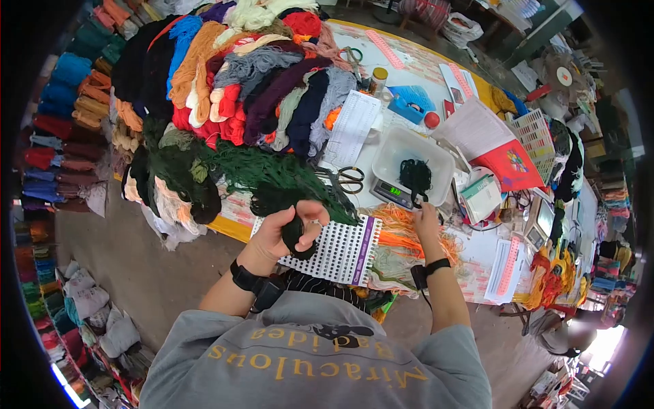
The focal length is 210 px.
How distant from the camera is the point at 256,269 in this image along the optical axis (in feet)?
1.112

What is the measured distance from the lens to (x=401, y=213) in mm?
745

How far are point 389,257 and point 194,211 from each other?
769 millimetres

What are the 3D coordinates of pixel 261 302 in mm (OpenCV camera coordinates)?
(-120, 169, 331)

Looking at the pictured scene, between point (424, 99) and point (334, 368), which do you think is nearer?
point (334, 368)

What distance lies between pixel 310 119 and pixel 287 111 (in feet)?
0.248

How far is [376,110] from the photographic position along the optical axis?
652mm

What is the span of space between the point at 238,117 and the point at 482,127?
84.8cm

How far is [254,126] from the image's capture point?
573mm

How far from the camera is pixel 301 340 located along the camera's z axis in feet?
0.822

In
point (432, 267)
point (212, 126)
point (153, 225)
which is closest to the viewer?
point (432, 267)

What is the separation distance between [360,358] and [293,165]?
63.3 centimetres

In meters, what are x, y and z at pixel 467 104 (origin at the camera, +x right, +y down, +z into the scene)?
(0.463, -0.346, 0.531)

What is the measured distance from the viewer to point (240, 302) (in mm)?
326

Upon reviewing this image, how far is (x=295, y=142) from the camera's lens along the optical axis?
0.640m

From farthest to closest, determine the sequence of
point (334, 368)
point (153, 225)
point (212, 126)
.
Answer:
1. point (153, 225)
2. point (212, 126)
3. point (334, 368)

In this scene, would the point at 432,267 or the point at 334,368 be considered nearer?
the point at 334,368

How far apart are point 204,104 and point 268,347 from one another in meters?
0.651

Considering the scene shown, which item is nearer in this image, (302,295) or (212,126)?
(302,295)

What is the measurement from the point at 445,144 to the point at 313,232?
29.65 inches

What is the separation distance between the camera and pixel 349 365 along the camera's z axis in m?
0.204

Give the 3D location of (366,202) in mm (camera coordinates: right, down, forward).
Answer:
(134, -18, 769)

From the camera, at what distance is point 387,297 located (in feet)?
3.793
